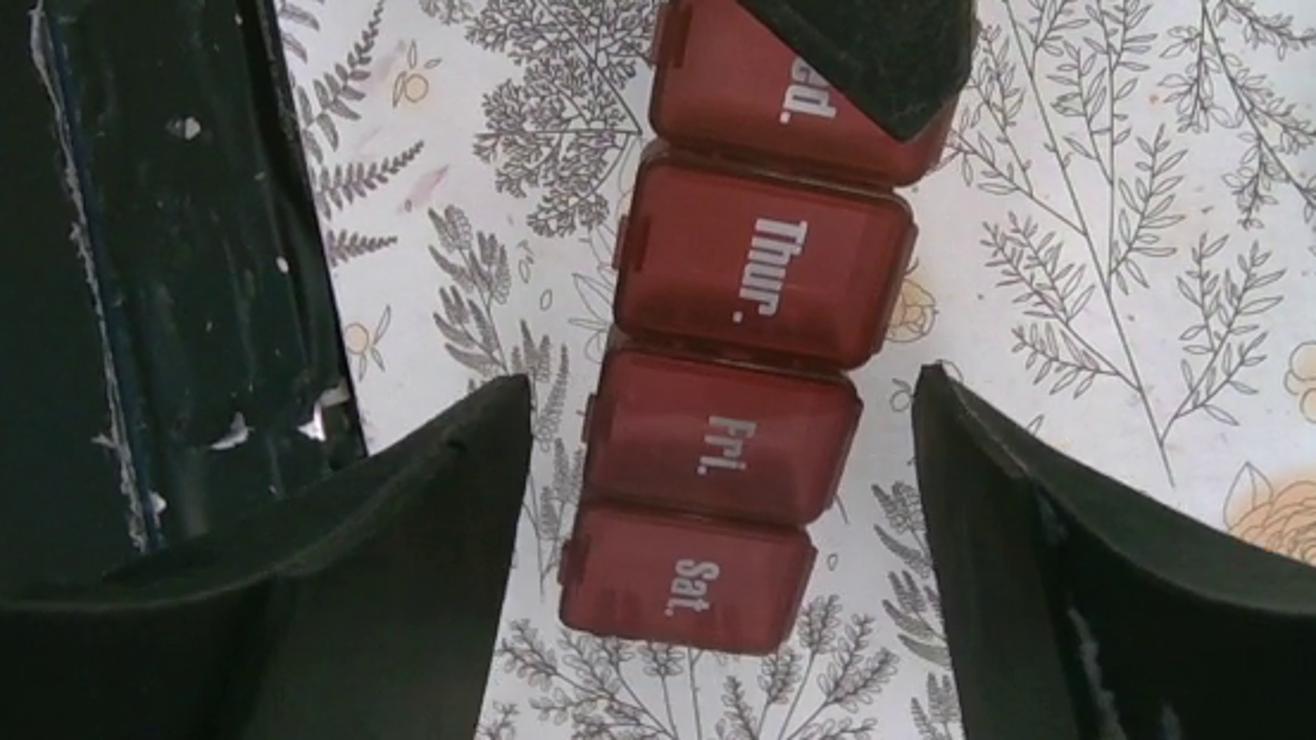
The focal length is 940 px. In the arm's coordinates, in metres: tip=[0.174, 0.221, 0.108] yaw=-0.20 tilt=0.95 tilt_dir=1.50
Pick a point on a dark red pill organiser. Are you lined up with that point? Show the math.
Dark red pill organiser: at (765, 243)
Going straight down, the gripper lands at: (722, 397)
Offset right in the image ≈ 0.011 m
Offset up in the image ≈ 0.023 m
Image right, in the arm's axes = (cos(yaw), sin(yaw)) = (cos(-0.20), sin(-0.20)) = (0.980, -0.199)
Image up, in the arm's axes = (-sin(yaw), cos(yaw)) = (0.199, 0.980)
Move = offset right * image right + offset up * image up = 0.011 * (0.980, -0.199) + 0.023 * (0.199, 0.980) = (0.015, 0.020) m
Goal = tip + move = (0.174, 0.221) + (0.015, 0.020) = (0.189, 0.241) m
Distance to move = sqrt(0.015^2 + 0.020^2) = 0.025 m
Lined up (within 0.02 m)? 0.025 >= 0.02, so no
